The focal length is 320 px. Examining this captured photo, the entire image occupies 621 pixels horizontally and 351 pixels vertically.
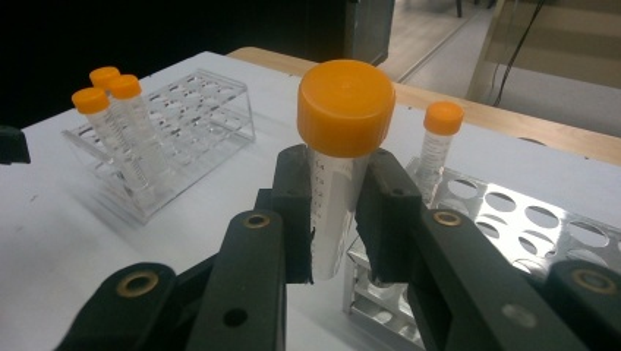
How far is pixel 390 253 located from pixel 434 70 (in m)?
2.283

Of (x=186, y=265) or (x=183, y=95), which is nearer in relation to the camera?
(x=186, y=265)

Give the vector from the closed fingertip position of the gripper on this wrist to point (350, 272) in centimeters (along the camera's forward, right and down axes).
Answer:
(7.6, 1.5, 5.1)

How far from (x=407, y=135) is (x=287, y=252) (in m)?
0.335

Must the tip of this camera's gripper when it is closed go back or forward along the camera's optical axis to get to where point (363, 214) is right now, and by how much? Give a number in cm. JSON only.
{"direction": "back", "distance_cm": 2.2}

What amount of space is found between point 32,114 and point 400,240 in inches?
33.14

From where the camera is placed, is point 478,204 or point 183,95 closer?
point 478,204

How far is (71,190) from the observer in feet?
1.065

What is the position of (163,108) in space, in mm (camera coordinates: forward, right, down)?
(307, -142, -64)

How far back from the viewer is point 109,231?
28.5 centimetres

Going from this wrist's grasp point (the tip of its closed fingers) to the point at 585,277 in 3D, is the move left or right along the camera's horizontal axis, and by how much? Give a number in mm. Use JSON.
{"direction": "right", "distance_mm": 41}

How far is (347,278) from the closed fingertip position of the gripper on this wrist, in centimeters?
10.1

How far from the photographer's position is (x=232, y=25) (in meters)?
1.088

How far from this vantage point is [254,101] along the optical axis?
453 millimetres

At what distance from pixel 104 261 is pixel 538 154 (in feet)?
1.454

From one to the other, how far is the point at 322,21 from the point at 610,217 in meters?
1.379

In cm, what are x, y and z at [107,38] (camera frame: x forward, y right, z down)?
(75.4, -48.3, -32.7)

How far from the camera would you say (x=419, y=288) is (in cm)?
7.4

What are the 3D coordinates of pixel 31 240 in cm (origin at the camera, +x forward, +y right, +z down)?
(27.9, -24.6, 5.8)

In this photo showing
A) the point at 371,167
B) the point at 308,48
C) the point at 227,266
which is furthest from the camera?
the point at 308,48

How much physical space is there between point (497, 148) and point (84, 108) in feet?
1.298

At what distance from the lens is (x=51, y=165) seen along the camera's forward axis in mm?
356

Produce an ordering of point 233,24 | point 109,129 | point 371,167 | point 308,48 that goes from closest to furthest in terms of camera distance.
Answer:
1. point 371,167
2. point 109,129
3. point 233,24
4. point 308,48

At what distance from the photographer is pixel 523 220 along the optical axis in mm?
190

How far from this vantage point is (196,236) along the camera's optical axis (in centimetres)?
28.0

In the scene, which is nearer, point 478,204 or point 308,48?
point 478,204

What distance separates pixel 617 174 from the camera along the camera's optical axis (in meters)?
0.323
